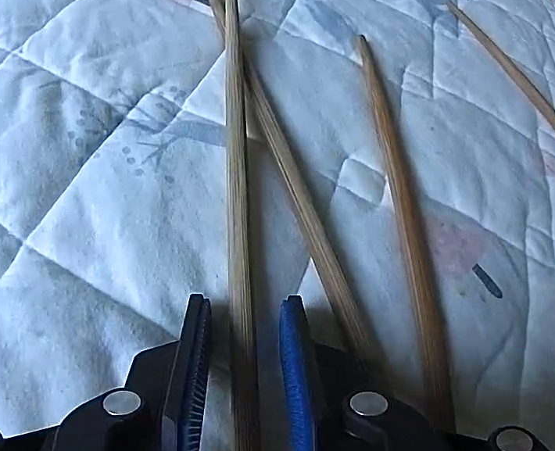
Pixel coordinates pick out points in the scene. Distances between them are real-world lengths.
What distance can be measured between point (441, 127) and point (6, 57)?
0.19m

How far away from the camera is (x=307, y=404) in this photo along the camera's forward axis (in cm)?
8.1

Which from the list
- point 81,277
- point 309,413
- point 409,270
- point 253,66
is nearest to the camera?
point 309,413

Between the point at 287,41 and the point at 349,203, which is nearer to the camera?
the point at 349,203

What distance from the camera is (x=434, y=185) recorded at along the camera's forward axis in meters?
0.18

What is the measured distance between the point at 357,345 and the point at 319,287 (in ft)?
0.07

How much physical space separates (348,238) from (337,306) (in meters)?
0.03

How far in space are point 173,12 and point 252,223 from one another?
0.402ft

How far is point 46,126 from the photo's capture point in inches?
5.98

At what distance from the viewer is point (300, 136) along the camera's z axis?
0.579 ft

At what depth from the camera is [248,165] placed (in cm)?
16.1

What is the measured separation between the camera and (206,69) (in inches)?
7.39

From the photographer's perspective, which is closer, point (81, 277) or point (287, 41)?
point (81, 277)

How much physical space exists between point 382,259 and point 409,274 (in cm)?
1.0

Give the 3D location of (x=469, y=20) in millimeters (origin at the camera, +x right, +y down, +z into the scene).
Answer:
(127, -130, 276)

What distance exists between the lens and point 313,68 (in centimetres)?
20.3

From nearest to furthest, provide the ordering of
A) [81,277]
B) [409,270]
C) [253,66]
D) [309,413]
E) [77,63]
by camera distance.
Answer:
[309,413] → [81,277] → [409,270] → [77,63] → [253,66]

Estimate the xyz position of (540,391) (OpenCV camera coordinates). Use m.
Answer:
(0.088, 0.056, 0.136)

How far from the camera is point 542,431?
0.13 meters

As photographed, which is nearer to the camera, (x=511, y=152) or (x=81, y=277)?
(x=81, y=277)

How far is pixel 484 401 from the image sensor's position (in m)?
0.13

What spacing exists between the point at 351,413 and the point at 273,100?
0.444ft

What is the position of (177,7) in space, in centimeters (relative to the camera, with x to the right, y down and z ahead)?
(-4.7, -10.4, 21.0)
